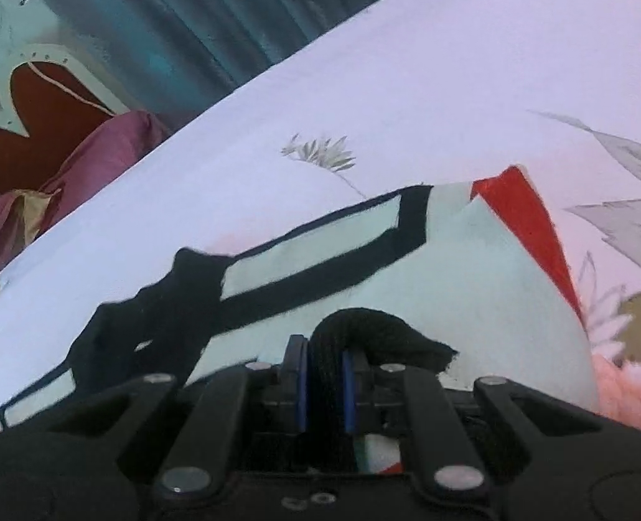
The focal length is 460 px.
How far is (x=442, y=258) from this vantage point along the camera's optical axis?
180mm

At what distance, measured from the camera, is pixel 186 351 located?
24.9 centimetres

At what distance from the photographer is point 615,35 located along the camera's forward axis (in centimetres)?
19.2

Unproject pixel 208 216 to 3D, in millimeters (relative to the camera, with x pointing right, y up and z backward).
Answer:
(-76, 29, -310)

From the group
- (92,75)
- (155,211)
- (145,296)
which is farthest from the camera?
(92,75)

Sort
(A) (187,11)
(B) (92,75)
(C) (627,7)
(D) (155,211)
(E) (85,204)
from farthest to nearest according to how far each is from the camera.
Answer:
(B) (92,75), (A) (187,11), (E) (85,204), (D) (155,211), (C) (627,7)

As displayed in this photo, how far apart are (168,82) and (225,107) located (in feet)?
3.684

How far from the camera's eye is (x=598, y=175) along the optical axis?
0.170m

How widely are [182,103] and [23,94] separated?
0.608 meters

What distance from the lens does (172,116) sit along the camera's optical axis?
4.737ft

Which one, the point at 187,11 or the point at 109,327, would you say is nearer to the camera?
the point at 109,327

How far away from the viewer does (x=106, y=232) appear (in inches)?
15.51

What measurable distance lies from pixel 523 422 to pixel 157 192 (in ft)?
1.184

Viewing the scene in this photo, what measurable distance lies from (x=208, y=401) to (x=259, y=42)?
1.391 metres

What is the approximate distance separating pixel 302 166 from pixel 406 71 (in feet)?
0.295

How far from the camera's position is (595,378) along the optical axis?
0.422 ft

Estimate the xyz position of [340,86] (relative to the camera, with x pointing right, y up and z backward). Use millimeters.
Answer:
(14, 119, -301)

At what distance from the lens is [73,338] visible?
1.093 feet

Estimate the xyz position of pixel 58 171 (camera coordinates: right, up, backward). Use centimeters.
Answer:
(-100.1, 32.8, -154.2)

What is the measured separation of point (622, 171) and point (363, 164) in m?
0.137

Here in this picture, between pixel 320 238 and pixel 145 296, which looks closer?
pixel 320 238

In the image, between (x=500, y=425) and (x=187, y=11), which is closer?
(x=500, y=425)

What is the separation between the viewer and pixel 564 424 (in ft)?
0.239
